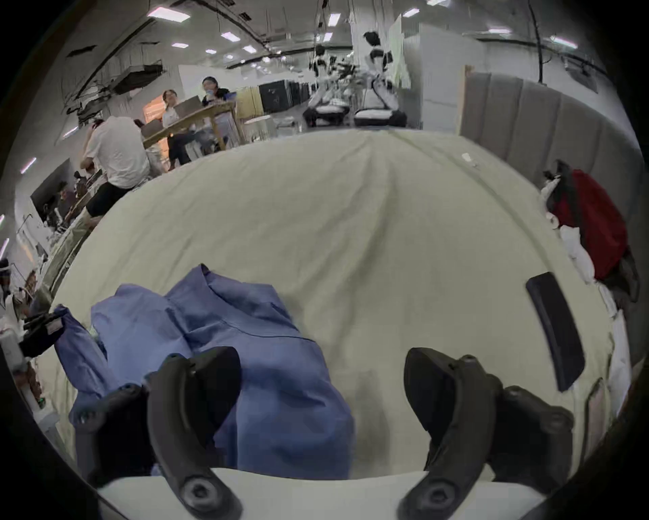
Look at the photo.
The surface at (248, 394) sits 13.5cm from the camera.
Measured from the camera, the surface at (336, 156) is 43.6cm away.
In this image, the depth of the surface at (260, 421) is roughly 11.8cm.
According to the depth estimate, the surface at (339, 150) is 46.7cm from the camera.
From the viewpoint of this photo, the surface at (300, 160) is 43.9cm away.
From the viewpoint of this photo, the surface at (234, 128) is 170.4cm away.
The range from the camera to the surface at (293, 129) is 299.1cm.
